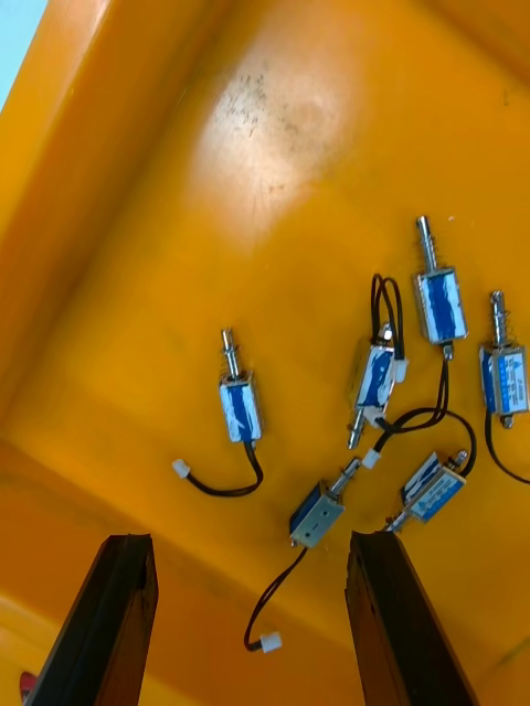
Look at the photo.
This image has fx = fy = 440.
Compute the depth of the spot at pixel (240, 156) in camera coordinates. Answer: 180 mm
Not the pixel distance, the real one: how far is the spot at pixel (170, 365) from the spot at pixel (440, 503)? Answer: 141 mm
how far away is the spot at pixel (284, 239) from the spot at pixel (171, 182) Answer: 54 mm
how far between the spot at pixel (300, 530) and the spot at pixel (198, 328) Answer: 110 mm
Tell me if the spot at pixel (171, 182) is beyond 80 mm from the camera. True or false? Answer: true
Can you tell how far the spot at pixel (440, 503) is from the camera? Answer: 198 mm
